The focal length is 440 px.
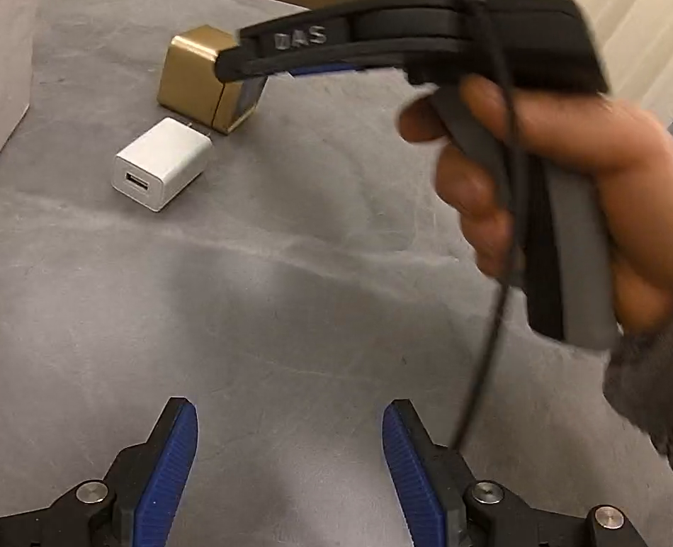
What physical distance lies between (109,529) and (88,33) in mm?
347

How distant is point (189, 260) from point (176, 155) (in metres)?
0.050

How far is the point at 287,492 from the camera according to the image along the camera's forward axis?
0.137 meters

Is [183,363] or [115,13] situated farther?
[115,13]

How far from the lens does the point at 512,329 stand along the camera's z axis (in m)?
0.254

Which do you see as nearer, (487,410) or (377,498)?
(377,498)

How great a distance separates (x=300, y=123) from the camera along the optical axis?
0.290m

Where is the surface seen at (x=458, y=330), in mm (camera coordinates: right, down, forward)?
(67, 30, 229)

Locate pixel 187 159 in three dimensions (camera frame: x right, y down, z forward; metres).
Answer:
(-0.067, -0.053, 0.187)

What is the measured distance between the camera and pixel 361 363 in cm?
18.7

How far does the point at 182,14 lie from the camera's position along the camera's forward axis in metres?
0.344

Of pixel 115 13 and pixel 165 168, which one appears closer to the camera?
pixel 165 168

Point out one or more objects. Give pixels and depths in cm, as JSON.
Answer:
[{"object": "white charger", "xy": [162, 163], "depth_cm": 17.8}]

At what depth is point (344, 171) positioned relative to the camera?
0.899ft

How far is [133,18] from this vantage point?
305 mm

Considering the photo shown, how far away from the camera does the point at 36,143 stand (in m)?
0.179

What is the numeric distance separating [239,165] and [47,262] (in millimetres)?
120

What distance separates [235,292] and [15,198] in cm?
11.2
